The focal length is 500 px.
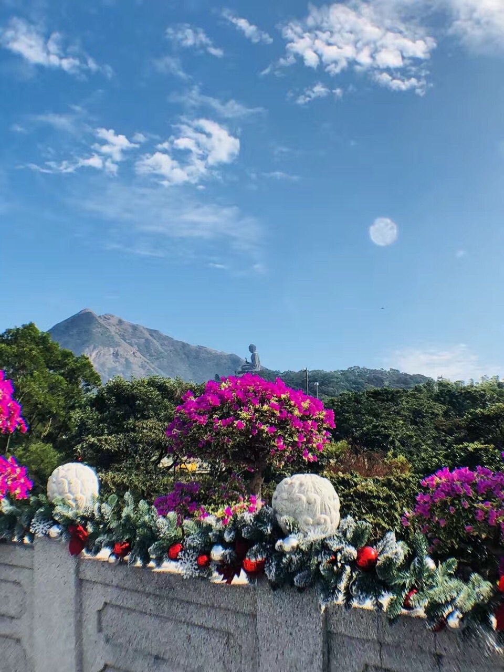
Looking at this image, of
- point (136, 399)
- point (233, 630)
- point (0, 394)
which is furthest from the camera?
point (136, 399)

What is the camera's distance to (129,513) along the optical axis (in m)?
2.90

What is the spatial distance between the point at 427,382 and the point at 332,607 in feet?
91.3

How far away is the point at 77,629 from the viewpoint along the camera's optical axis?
2.88 metres

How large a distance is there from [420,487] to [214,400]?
12.4 feet

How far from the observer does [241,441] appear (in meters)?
6.25

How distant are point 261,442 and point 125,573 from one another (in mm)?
3658

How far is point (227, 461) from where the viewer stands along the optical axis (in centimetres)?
650

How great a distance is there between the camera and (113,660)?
2.76 metres

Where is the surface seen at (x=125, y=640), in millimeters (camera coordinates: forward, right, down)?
(2727, -696, 1674)

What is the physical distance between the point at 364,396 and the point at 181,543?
53.5 ft

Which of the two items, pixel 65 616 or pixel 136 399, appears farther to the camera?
pixel 136 399

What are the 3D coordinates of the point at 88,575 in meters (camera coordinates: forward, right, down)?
(2.86, -0.94, 1.38)

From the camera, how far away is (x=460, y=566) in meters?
4.00

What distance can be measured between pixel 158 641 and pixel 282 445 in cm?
368

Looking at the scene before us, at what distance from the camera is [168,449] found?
771cm

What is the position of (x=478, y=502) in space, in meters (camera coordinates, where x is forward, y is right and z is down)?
(3.68, 1.68, 1.24)

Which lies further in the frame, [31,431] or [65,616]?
[31,431]

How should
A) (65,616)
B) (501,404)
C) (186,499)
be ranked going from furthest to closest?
(501,404)
(186,499)
(65,616)

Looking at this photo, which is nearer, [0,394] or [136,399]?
[0,394]

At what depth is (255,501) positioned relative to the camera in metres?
6.16

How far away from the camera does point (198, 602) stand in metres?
2.47

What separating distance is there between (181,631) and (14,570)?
4.32 ft
